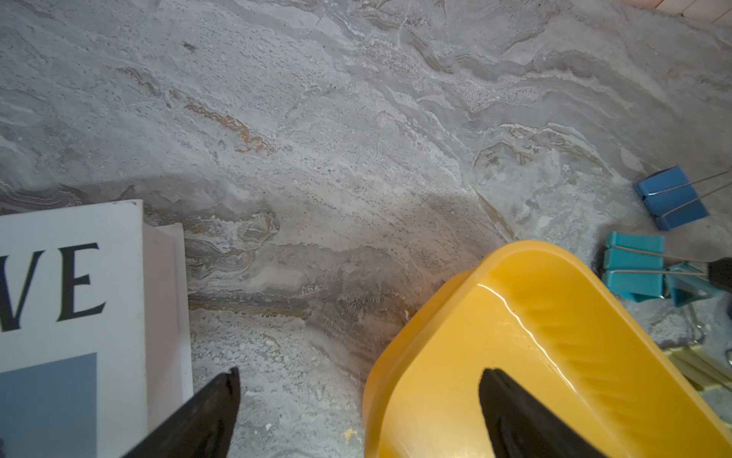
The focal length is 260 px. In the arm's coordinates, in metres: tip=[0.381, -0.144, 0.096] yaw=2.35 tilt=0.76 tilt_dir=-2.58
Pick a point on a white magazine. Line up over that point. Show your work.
White magazine: pixel (71, 297)
Where the gripper would land: (338, 345)
Gap right in the picture: about -0.125 m
Gap up in the picture: about 0.028 m
Picture right, in the arm's axes = (cos(yaw), sin(yaw)) = (cos(2.35), sin(2.35)) = (-0.703, 0.711)
Picture up, in the arm's axes = (-sin(yaw), cos(yaw)) = (-0.711, -0.703)
Move = gap right * picture right + gap up * picture up = -0.125 * (-0.703, 0.711) + 0.028 * (-0.711, -0.703) = (0.068, -0.109) m
Goal = tip + move = (0.381, -0.144) + (0.068, -0.109) = (0.449, -0.253) m
Length of the move = sqrt(0.068^2 + (-0.109)^2) = 0.128 m
Lined up already (within 0.02 m)? 0.128 >= 0.02, so no
